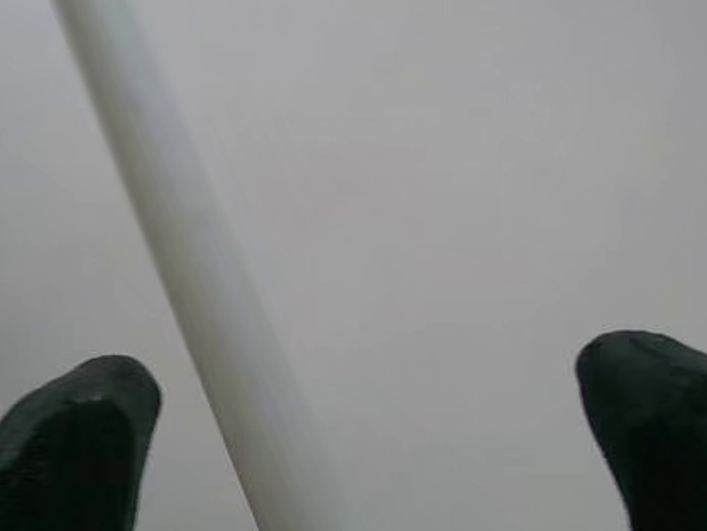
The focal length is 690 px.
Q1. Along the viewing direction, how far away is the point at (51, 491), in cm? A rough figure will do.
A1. approx. 7 cm

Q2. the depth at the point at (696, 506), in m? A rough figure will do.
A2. approx. 0.07 m

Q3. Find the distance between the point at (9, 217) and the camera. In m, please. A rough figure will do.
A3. approx. 0.84 m

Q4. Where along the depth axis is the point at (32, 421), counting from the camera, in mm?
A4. approx. 73 mm

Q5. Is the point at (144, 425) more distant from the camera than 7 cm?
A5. yes

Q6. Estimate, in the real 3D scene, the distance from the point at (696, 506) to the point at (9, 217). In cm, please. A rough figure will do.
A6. approx. 90 cm

